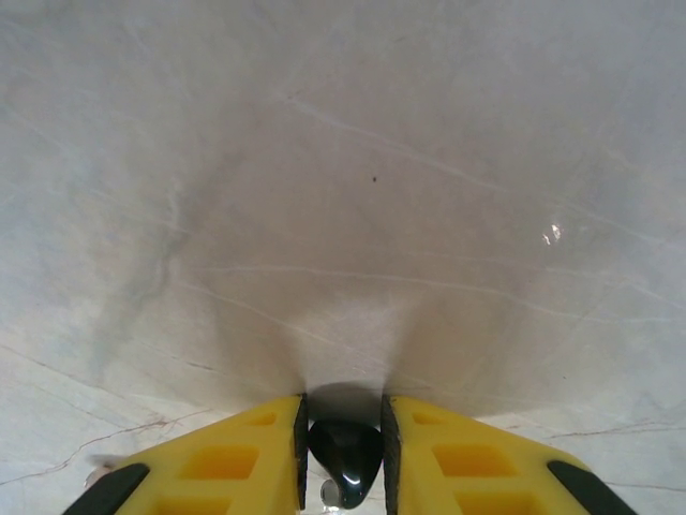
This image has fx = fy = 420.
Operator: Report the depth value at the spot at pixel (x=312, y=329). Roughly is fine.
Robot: about 8 cm
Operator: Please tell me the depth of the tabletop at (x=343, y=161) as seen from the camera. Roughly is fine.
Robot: about 6 cm
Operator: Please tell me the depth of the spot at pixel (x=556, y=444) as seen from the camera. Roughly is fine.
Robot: about 10 cm
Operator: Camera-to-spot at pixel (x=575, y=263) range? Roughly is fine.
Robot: about 7 cm
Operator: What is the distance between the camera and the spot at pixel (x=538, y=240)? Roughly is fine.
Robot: about 7 cm
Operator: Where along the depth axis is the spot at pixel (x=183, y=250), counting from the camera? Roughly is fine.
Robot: about 7 cm
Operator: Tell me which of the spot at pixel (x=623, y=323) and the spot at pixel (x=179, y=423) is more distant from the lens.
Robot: the spot at pixel (x=179, y=423)
